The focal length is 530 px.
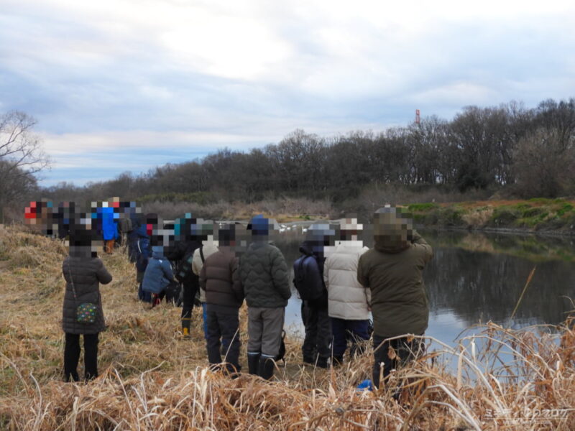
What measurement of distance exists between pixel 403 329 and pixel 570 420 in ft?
4.68

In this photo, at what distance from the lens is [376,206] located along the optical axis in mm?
42156

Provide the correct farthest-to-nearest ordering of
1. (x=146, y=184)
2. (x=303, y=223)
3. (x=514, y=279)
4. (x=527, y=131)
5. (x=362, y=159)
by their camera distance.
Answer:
(x=146, y=184), (x=362, y=159), (x=527, y=131), (x=303, y=223), (x=514, y=279)

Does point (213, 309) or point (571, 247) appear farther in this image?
point (571, 247)

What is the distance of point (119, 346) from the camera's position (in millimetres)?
5660

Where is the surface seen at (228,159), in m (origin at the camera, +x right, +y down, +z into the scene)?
(-7.65, -7.37, 68.81)

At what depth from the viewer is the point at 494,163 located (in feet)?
162

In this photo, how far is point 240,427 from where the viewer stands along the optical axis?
114 inches

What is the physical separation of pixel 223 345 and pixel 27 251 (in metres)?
8.19

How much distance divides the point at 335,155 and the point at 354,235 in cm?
5605

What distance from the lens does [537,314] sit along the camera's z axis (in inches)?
407

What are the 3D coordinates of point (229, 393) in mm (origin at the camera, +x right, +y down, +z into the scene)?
(-358, 1100, 3258)

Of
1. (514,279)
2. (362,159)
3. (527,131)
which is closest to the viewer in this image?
(514,279)

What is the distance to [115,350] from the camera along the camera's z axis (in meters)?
5.51

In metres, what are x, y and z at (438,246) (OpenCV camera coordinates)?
(6.58, 1.36, 22.91)

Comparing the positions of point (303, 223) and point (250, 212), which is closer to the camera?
point (303, 223)

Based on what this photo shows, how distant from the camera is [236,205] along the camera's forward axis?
52406mm

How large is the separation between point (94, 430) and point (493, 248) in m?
21.2

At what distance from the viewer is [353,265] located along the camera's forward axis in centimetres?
477

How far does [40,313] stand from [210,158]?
64502 mm

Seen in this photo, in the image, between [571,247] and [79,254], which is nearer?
[79,254]

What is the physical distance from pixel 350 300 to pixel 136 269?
5866 millimetres

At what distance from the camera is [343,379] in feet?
13.2
